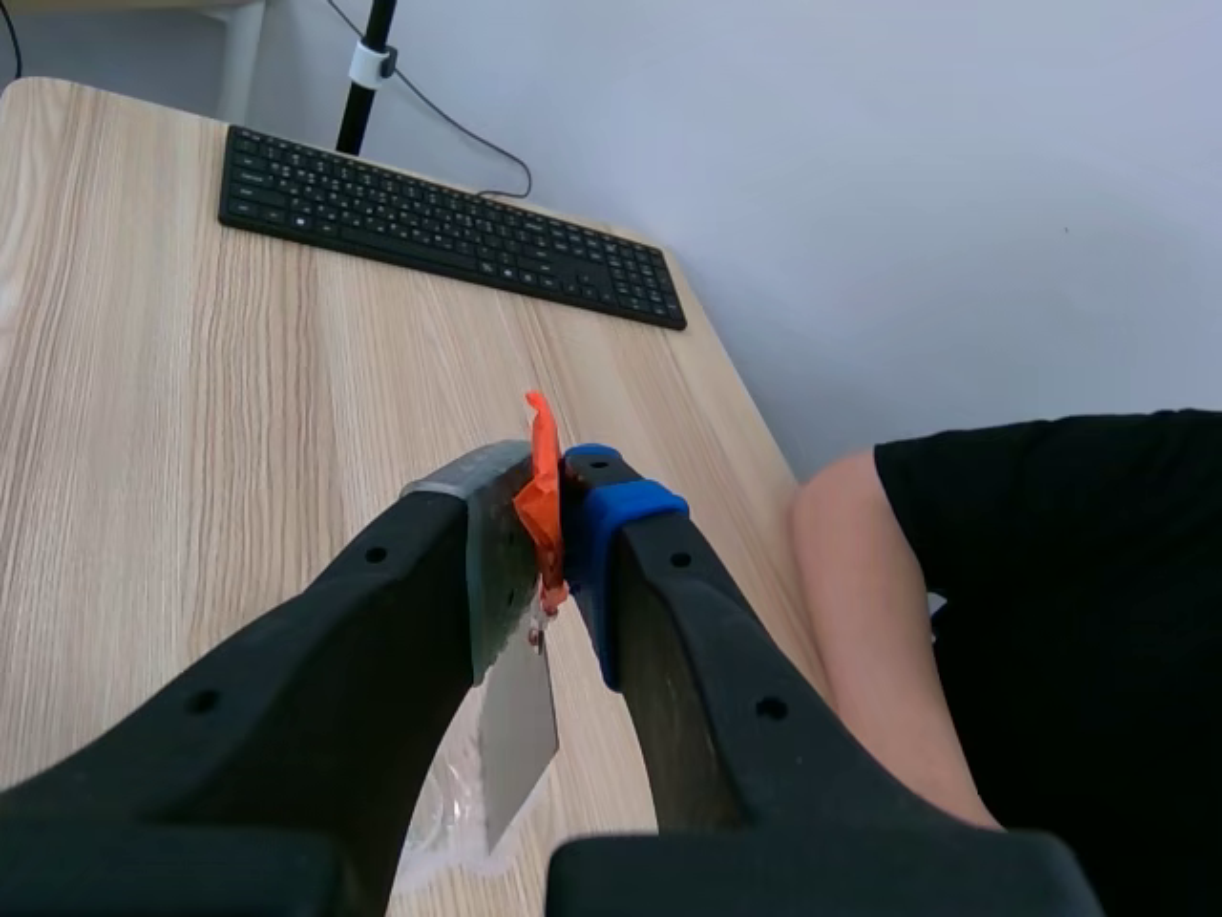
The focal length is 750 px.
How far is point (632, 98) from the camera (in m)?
0.772
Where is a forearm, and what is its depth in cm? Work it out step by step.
Position in the image: (863, 583)
Opposite edges: (826, 668), (930, 638)
Size in the image = √((930 - 826)² + (668 - 638)²) = 108 px
Actual size ≈ 7.4 cm
Distance from the camera = focal length · actual size / size in the image = 750 · 7.4 / 108 = 51.4 cm
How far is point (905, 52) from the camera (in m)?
0.669
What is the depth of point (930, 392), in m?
0.829
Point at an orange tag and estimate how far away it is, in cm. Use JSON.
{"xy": [537, 505], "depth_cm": 11.5}
